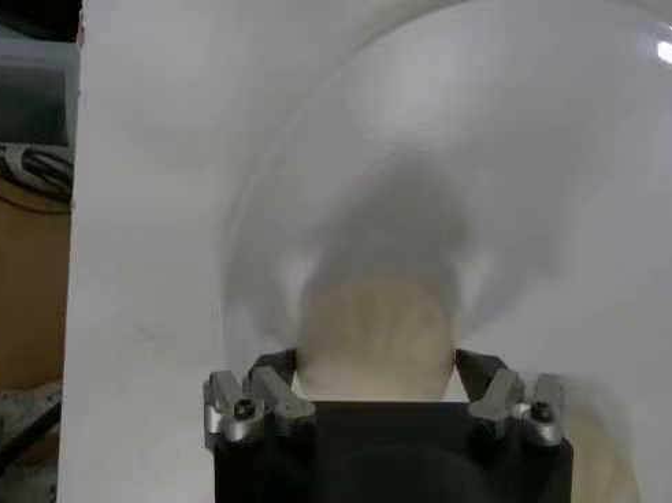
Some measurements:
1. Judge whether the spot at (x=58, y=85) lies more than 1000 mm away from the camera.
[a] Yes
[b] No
[b] No
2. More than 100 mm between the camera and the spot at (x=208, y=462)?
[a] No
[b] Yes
[b] Yes
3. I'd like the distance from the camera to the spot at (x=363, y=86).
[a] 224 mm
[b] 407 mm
[a] 224 mm
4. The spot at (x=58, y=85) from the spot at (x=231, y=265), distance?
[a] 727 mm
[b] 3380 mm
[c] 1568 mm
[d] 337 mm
[a] 727 mm
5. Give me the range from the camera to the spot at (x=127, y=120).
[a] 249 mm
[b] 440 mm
[a] 249 mm
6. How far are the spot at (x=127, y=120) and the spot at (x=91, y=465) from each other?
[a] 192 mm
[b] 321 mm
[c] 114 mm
[a] 192 mm
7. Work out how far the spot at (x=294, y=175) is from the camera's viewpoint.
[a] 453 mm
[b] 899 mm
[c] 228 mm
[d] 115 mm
[c] 228 mm
